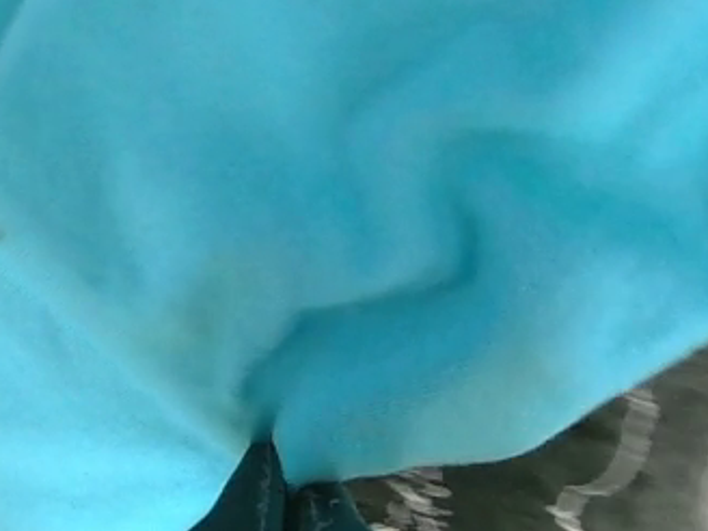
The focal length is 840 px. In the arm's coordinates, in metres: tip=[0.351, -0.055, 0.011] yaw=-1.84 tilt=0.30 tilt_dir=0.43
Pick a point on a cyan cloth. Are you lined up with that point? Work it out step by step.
Cyan cloth: at (57, 169)
Spot straight below the gripper: (296, 471)
Gap right in the picture ≈ -0.035 m
Gap up in the picture ≈ 0.055 m
Picture right, in the arm's axes = (cos(yaw), sin(yaw)) = (cos(-1.84), sin(-1.84)) = (-0.266, -0.964)
Picture up, in the arm's axes = (-sin(yaw), cos(yaw)) = (0.964, -0.266)
Move = gap right × picture right + gap up × picture up = -0.035 × (-0.266, -0.964) + 0.055 × (0.964, -0.266) = (0.062, 0.019) m
New position = tip + move = (0.351, -0.055) + (0.062, 0.019) = (0.413, -0.036) m
Distance to move = √(0.062² + 0.019²) = 0.065 m
Lined up (within 0.02 m)? 0.065 ≥ 0.02, so no
